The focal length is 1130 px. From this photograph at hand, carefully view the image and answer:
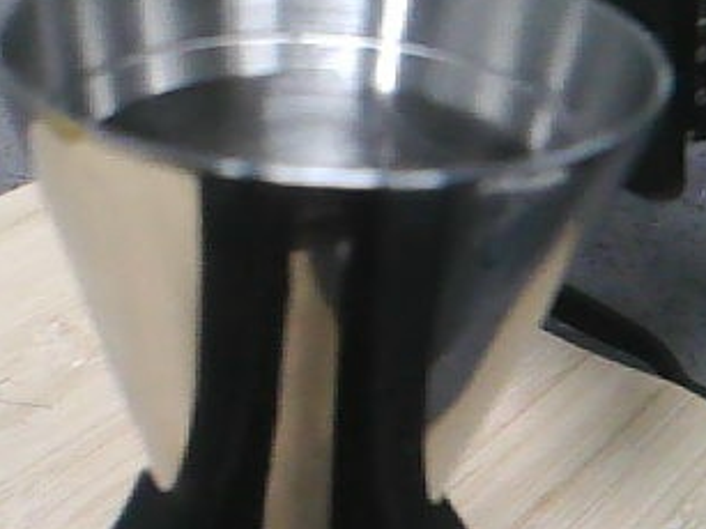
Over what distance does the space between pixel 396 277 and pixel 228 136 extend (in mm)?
40

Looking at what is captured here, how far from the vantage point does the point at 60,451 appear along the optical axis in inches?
9.81

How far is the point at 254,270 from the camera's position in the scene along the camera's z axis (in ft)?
0.22

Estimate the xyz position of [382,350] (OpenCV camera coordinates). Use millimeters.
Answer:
(2, 5, 71)

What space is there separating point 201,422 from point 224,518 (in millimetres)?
10

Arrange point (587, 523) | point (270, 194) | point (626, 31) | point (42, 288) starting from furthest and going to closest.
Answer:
point (42, 288) > point (587, 523) > point (626, 31) > point (270, 194)

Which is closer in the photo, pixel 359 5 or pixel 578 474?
pixel 359 5

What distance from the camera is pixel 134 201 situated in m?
0.07

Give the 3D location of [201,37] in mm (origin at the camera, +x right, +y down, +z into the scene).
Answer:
(-14, -21, 105)

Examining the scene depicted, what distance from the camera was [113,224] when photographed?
70 mm

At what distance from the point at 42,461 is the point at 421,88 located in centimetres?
17.0

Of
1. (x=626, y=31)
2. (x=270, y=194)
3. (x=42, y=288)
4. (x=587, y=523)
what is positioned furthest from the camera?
(x=42, y=288)

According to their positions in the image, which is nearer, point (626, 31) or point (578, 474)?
point (626, 31)

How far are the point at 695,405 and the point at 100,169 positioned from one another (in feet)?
0.80

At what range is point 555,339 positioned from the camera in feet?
0.98

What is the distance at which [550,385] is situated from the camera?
11.24 inches

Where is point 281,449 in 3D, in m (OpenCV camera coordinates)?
(-0.005, 0.013, 0.078)

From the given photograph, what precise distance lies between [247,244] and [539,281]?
0.068 feet

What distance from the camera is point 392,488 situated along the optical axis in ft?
0.27

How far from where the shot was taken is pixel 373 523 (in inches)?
3.31

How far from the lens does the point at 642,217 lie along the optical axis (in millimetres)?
388
